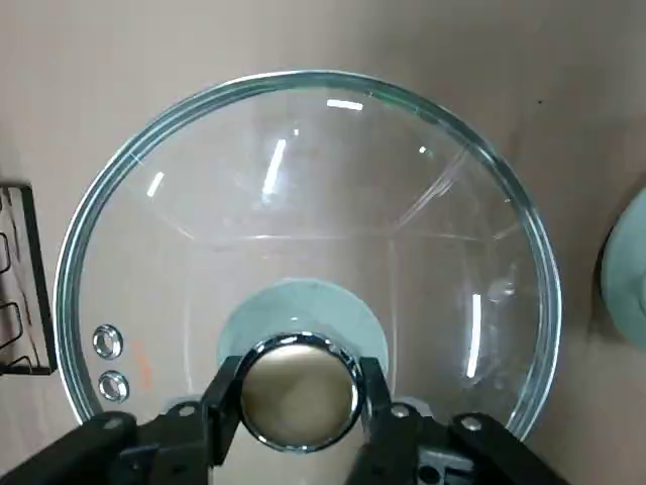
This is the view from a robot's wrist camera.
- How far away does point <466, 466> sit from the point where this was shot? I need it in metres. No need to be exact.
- Roughly 0.09 m from the viewpoint.
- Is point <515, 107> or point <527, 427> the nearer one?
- Point <527, 427> is closest.
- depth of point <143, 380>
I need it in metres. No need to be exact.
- I'd say 0.22 m.
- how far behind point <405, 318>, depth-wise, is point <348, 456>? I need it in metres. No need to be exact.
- I'd say 0.12 m.
